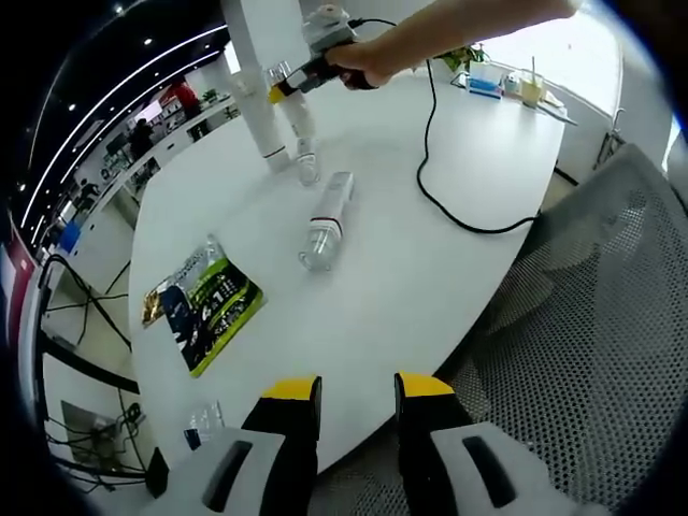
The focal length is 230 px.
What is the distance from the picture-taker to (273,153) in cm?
30.6

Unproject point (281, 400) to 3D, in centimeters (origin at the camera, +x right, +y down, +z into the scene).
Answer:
(-3.1, 5.4, 8.2)

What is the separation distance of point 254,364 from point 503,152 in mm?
466

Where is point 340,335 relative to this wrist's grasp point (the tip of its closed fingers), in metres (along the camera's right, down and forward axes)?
(-0.009, -0.001, 0.046)

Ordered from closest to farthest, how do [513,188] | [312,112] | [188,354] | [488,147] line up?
[188,354] < [513,188] < [488,147] < [312,112]

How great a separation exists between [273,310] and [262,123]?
26.8 cm

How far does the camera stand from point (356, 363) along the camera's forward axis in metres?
0.157

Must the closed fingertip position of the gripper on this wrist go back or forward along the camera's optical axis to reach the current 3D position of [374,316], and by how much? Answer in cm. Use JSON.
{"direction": "forward", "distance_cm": 5.1}

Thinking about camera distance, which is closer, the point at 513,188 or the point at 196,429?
the point at 196,429

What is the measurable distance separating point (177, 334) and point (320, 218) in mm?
203

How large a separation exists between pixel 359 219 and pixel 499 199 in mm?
176

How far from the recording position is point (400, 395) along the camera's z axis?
3.44 inches

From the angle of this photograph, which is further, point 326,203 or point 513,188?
point 513,188

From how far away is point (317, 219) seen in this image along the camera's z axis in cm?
20.6

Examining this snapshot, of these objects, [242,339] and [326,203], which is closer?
[242,339]

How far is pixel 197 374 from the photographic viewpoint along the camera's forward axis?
6.41 inches

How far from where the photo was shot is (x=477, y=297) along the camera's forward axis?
16.9 cm

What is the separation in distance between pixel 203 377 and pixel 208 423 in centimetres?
4.4

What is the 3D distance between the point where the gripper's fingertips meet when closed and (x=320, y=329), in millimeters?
57

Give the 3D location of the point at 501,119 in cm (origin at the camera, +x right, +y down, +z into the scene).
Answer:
(37.7, -39.1, 39.3)

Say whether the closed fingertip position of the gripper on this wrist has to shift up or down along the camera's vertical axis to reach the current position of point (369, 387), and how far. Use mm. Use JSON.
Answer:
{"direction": "down", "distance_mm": 31}

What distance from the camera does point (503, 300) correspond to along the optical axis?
0.554 ft

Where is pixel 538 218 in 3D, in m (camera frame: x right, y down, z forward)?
(0.225, -0.065, 0.206)

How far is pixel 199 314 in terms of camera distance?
0.197m

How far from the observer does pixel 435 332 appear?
0.524 feet

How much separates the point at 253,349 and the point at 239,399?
4.6cm

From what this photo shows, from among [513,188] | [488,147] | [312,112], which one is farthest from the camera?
[312,112]
